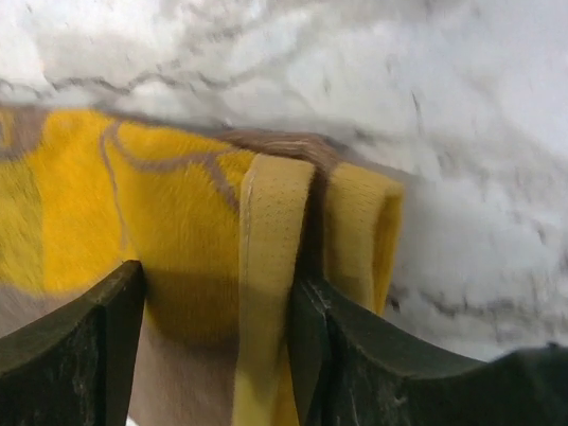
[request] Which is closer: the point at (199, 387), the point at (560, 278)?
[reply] The point at (560, 278).
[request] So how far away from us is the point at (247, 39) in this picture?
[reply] 13.8 centimeters.
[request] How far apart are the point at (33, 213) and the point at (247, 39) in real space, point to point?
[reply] 10.8 centimeters.
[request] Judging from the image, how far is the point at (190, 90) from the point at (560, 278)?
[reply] 12.0 centimeters.
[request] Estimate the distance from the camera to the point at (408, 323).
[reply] 14.6 centimeters.
